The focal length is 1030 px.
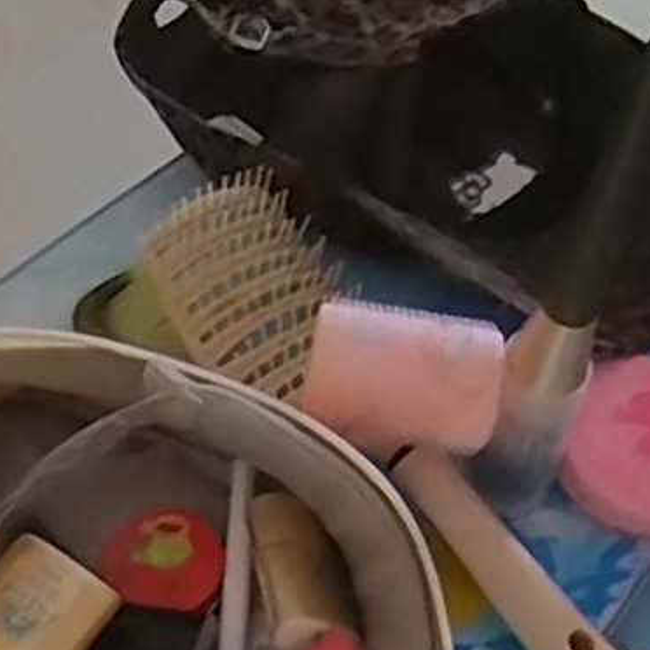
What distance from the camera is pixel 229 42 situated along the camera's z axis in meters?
0.49

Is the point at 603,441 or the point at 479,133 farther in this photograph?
the point at 479,133

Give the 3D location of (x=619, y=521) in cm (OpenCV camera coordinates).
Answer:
(11.2, 7.5, 38.5)

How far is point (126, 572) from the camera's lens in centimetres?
35.0

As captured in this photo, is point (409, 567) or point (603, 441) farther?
point (603, 441)

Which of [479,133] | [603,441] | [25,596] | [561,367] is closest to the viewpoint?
[25,596]

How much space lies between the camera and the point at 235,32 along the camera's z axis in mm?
493

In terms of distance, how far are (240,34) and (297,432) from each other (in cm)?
24.4

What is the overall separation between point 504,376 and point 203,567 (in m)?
0.12

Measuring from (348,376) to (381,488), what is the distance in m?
0.04

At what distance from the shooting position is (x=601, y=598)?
37.5 cm

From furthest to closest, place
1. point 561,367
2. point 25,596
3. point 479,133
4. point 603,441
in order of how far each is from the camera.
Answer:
point 479,133, point 603,441, point 561,367, point 25,596

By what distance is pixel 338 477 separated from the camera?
0.32 meters

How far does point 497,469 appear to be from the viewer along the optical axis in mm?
374

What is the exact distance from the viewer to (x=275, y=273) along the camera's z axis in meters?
0.42

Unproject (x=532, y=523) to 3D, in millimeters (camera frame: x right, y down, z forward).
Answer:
(80, 76, 392)

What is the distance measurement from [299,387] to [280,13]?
0.24m

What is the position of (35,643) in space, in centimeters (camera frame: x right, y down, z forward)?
(-8.2, 9.0, 29.2)

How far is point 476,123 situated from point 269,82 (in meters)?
0.10

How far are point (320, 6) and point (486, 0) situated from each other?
0.275 feet

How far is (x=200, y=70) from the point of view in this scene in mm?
506

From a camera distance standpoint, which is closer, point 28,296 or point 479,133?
point 28,296

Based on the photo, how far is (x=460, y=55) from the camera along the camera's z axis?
19.21 inches
